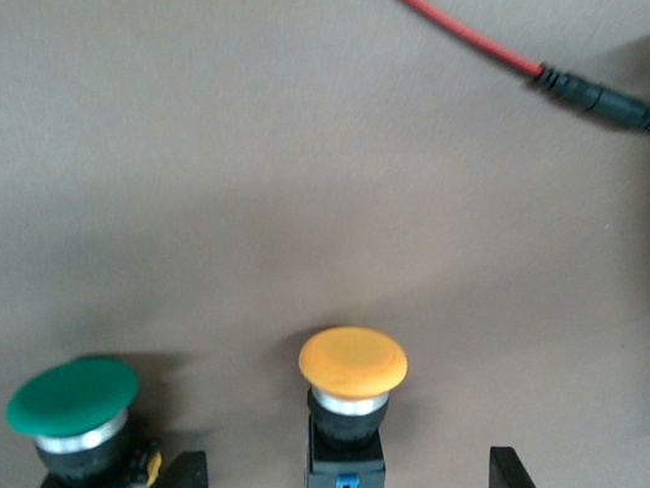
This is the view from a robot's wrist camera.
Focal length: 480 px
The left/right gap between the gripper fingers and the green button located at (74,424) measures 9 cm left.
Aligning the claw with the orange-yellow button located at (351,403) in the gripper's own frame takes 0 cm left and 2 cm up.
